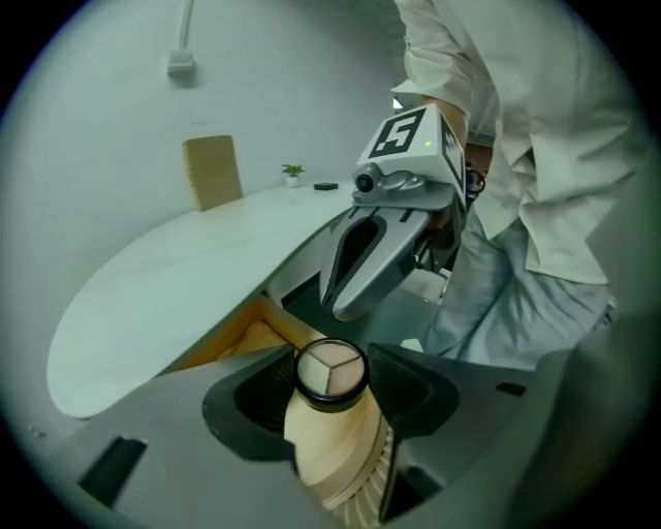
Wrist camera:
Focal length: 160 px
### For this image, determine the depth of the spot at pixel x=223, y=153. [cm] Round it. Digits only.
37

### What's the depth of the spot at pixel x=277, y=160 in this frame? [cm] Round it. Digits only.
65

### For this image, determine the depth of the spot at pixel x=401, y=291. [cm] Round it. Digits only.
108

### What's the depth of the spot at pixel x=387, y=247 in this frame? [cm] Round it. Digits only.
10

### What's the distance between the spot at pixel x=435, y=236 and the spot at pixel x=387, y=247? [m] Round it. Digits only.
0.04

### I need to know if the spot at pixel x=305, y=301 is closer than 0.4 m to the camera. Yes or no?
No.

